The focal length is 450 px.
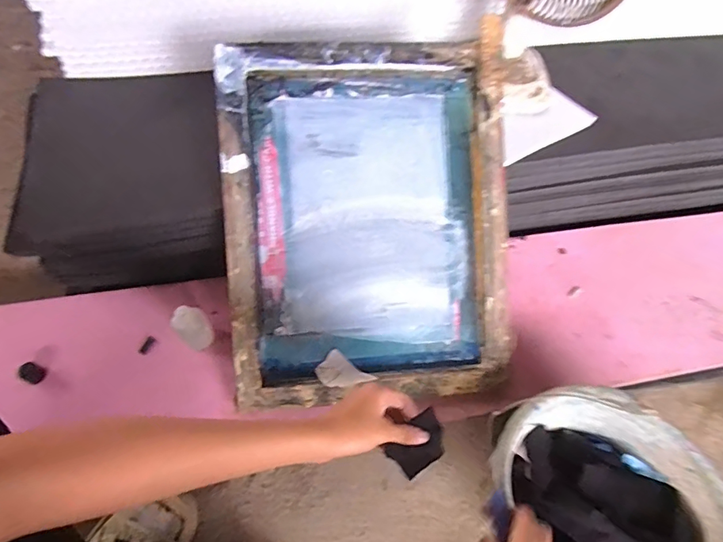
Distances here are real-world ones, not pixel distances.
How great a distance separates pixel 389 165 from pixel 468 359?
0.29 meters

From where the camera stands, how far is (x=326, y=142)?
1.963ft

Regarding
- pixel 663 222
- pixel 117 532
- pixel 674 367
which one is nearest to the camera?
pixel 117 532

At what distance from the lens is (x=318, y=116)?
596 millimetres

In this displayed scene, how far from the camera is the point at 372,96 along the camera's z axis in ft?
1.98

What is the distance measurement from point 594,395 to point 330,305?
34.2 centimetres

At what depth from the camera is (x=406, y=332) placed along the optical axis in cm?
62.6

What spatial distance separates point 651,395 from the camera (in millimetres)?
707

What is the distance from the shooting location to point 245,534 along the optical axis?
572 millimetres

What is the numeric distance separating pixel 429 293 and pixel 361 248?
113 millimetres

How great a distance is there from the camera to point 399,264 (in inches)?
24.42

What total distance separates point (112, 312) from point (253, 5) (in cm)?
49.9

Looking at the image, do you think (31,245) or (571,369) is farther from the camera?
(571,369)

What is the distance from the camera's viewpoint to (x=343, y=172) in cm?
60.2

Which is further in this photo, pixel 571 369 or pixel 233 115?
pixel 571 369

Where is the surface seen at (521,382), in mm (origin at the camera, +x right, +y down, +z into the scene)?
(224, 157, 633)

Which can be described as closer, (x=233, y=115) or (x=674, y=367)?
(x=233, y=115)

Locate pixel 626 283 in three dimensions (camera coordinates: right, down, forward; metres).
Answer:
(0.440, 0.021, 0.752)

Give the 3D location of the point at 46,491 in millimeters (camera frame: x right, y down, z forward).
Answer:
(-173, 121, 249)

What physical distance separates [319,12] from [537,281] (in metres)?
0.55

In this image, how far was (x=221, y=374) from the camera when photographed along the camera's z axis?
2.104 ft

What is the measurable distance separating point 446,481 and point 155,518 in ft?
1.21

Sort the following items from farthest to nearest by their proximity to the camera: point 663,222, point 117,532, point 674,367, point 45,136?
point 663,222, point 674,367, point 45,136, point 117,532
